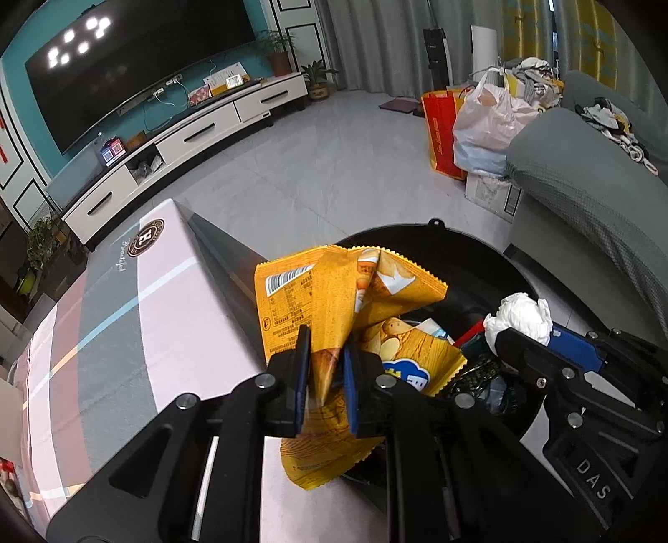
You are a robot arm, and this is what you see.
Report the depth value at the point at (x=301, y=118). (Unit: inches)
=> Depth: 66.4 inches.
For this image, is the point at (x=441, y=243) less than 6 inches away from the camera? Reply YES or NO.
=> NO
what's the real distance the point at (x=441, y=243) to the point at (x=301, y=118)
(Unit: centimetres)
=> 184.9 centimetres
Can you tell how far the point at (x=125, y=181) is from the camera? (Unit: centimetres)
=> It's about 123.4 centimetres away.
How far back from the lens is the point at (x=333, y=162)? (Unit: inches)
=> Somewhere near 46.1 inches.
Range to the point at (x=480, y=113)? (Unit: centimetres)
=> Around 54.5 centimetres.
